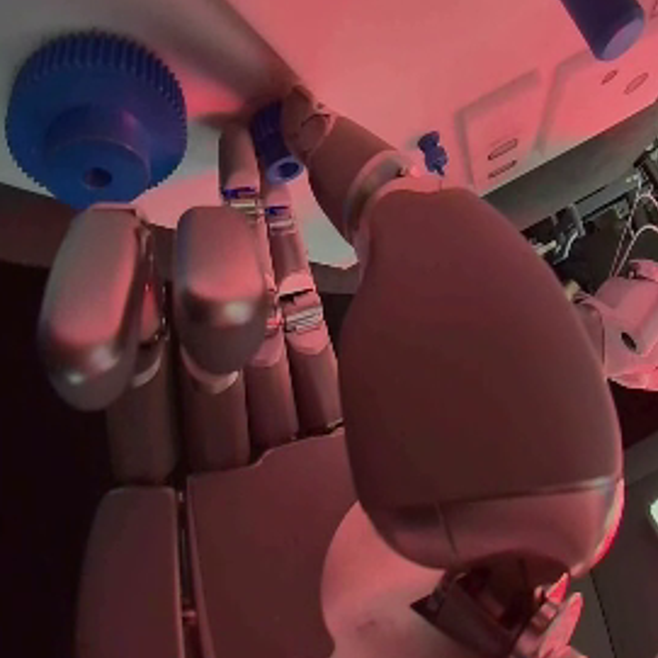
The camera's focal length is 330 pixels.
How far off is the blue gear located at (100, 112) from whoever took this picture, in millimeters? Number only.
73
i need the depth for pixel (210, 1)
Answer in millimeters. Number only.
66
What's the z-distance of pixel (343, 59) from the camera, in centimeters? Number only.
9.3
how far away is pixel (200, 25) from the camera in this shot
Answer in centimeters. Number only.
7.2
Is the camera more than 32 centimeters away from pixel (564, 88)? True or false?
False
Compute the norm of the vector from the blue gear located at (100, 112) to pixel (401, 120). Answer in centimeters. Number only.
13.2
